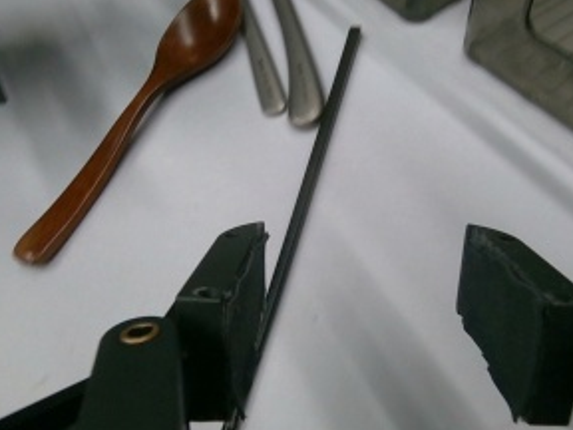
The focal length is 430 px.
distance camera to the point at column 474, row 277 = 9.1 cm
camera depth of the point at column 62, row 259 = 20.1 cm
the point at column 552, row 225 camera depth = 15.8 cm
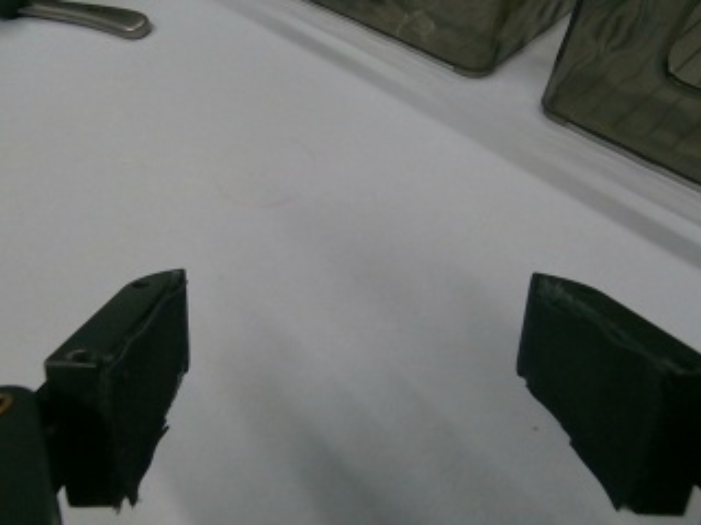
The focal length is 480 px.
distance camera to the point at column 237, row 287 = 15.4 cm
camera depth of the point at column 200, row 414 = 13.1 cm
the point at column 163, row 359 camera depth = 7.8 cm
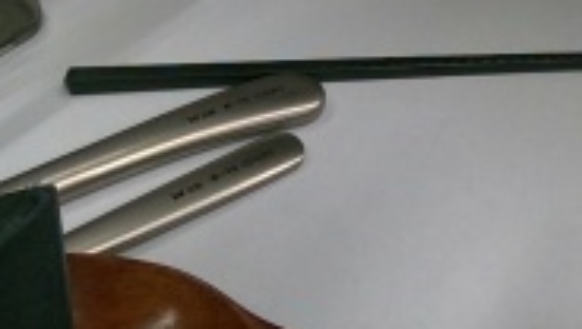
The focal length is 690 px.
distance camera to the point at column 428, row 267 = 16.6 cm
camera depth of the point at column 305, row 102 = 19.4 cm
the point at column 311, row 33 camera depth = 22.3 cm
